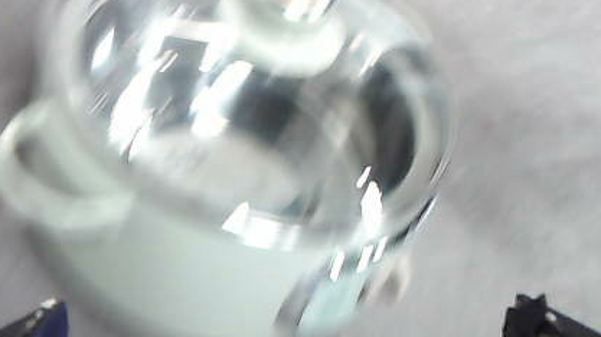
The gripper tips — how far from the pot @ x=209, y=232? 17.0 cm.
